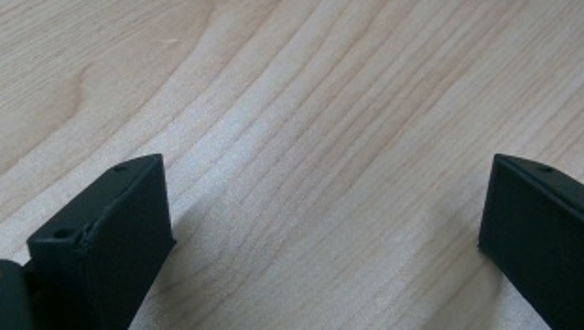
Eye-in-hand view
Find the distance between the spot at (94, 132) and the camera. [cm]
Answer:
Depth: 11.8 centimetres.
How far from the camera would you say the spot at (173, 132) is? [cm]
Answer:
The camera is 11.8 centimetres from the spot at (173, 132).
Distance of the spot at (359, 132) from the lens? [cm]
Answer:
Approximately 11.8 centimetres.
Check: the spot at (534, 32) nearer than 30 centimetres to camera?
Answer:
Yes
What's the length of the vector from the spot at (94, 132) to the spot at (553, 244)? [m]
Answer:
I get 0.116 metres.
